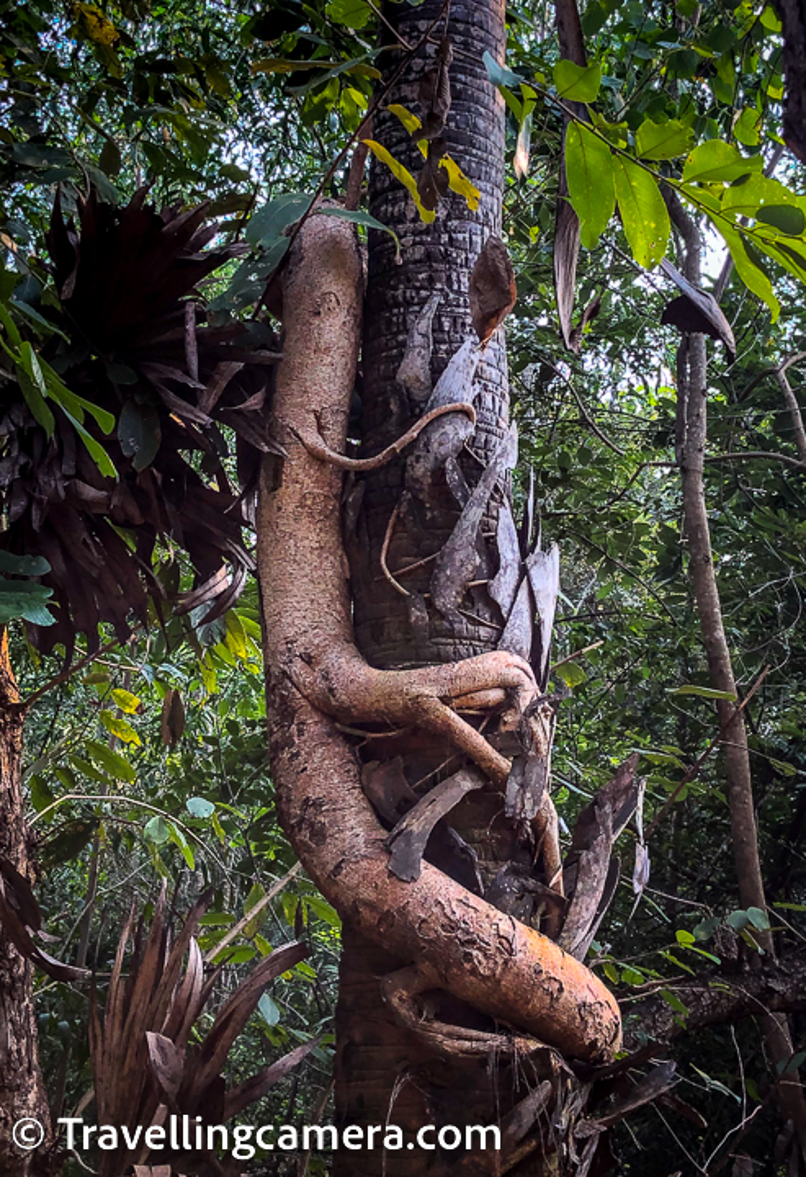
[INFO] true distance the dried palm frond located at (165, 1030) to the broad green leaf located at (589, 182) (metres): 1.54
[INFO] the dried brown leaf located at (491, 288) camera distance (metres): 2.59
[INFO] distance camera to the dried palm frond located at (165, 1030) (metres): 2.55
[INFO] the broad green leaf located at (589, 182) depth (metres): 2.07
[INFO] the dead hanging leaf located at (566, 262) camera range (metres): 2.74
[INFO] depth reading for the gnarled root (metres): 2.46
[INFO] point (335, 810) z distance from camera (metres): 2.42
